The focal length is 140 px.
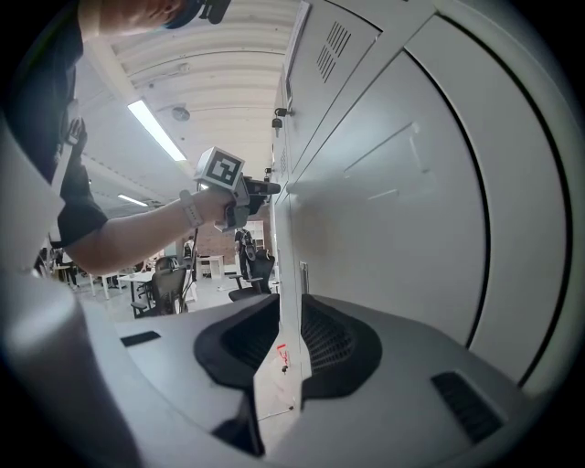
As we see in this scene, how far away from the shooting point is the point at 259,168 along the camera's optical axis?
9.858ft

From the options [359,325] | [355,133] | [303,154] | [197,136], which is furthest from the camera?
[197,136]

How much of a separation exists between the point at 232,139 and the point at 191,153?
86.5 cm

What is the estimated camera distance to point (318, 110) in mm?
140

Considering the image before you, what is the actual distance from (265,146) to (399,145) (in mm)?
2660

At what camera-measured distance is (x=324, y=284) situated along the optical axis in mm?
161

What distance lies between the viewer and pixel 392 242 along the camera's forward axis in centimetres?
7.1

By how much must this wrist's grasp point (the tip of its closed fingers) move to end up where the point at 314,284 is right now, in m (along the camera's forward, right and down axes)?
(0.086, 0.041, 0.029)

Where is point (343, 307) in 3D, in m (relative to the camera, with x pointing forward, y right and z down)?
(0.082, 0.035, 0.053)

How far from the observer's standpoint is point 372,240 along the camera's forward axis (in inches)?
3.41

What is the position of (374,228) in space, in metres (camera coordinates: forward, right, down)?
(0.084, 0.055, 0.000)

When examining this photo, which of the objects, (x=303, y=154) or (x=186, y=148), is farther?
(x=186, y=148)

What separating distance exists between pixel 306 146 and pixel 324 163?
0.07 m

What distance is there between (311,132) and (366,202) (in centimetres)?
14.4

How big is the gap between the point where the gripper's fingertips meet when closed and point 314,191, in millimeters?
129

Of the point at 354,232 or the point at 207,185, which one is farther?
the point at 207,185

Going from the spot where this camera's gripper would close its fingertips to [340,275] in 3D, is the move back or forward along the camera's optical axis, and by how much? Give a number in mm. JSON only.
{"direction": "forward", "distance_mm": 21}

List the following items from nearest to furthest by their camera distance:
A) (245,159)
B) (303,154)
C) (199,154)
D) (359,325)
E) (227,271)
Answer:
(359,325)
(303,154)
(199,154)
(245,159)
(227,271)

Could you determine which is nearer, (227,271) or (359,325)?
(359,325)

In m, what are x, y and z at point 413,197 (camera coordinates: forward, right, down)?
(0.056, 0.062, -0.016)

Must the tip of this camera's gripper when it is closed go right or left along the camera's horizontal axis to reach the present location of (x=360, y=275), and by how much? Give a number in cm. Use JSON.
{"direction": "right", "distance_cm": 6.1}

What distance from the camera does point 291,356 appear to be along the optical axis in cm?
43.7

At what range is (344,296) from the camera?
0.396ft

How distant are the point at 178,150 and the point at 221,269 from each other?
381.8 centimetres

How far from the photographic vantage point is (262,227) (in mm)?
4778

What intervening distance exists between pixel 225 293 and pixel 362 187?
3.61m

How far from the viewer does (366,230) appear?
9.1cm
